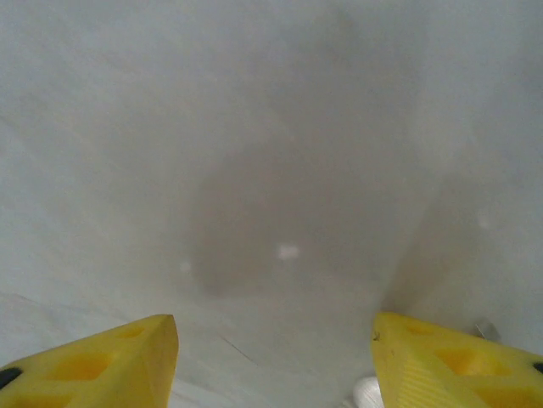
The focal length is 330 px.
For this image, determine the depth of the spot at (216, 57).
Around 0.075 metres.

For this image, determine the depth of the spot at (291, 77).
Around 0.073 metres.

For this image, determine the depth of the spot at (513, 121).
Around 0.067 metres.

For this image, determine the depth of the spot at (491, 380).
Around 0.058 metres.

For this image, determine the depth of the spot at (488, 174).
Around 0.072 metres.

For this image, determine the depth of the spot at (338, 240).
Around 0.086 metres.

